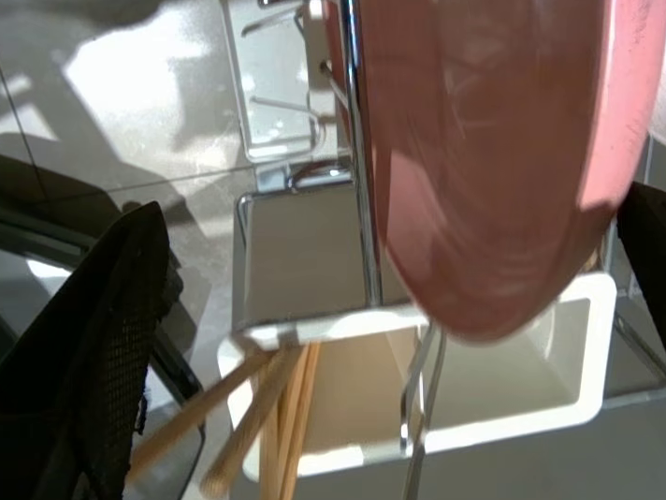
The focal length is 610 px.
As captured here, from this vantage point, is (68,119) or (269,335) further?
(68,119)

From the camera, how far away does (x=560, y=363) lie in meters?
0.27

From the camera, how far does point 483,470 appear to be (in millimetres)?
315

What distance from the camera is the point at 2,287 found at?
1.837 ft

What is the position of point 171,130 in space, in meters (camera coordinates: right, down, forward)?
(-0.200, -0.148, 0.756)

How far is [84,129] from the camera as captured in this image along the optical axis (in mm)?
743

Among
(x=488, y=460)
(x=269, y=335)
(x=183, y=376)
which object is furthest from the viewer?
(x=183, y=376)

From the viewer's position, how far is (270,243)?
0.980ft

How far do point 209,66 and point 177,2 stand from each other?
0.08 metres

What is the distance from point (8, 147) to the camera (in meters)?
0.74

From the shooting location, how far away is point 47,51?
0.70 m

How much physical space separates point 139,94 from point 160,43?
2.56 inches

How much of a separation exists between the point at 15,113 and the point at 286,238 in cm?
57.6

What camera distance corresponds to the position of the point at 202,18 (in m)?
0.71

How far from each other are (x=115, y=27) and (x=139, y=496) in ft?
1.78

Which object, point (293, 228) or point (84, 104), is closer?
point (293, 228)

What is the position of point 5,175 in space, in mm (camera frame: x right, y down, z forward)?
(-403, -92, 755)
